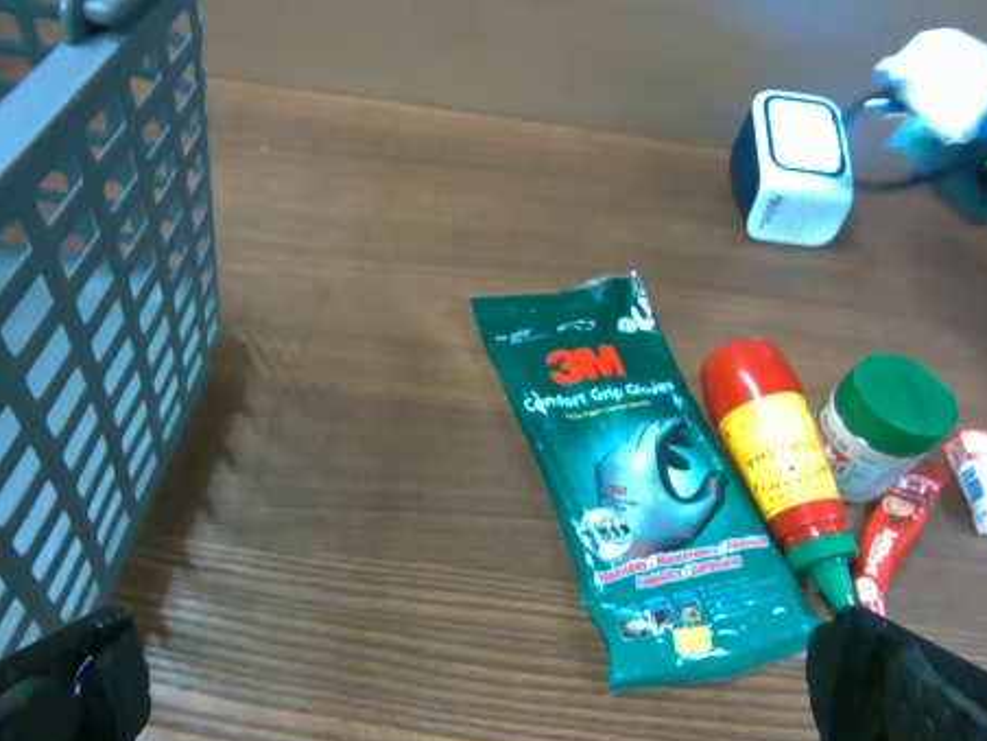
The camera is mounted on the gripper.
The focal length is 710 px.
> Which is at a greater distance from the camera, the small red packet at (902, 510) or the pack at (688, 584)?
The small red packet.
